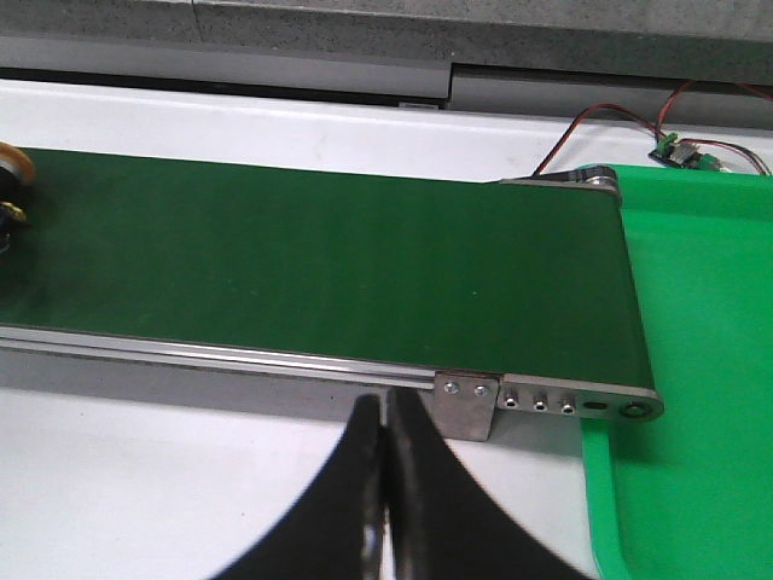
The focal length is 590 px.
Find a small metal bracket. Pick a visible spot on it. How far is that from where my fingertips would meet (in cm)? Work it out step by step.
Where the fingertips would meet: pixel (398, 439), depth ≈ 11.7 cm
Small metal bracket: pixel (465, 395), depth ≈ 31.2 cm
Ahead = object depth - fingertip depth = 31.2 - 11.7 = 19.5 cm
Right of the fingertips ≈ 4.0 cm
Down from the fingertips ≈ 3.1 cm
Straight-line distance = √(ahead² + right² + down²) = √(19.5² + 4.0² + 3.1²) = 20.1 cm
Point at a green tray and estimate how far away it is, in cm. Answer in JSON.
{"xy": [680, 483], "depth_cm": 32.9}
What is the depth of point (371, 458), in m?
0.087
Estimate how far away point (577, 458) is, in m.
0.344
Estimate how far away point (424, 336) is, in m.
0.317
